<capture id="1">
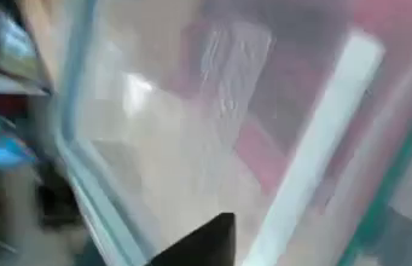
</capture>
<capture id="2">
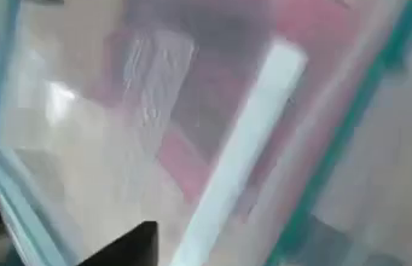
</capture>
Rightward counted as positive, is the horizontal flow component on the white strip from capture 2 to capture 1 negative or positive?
Positive.

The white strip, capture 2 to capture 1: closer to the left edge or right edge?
Right edge.

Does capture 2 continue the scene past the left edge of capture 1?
No.

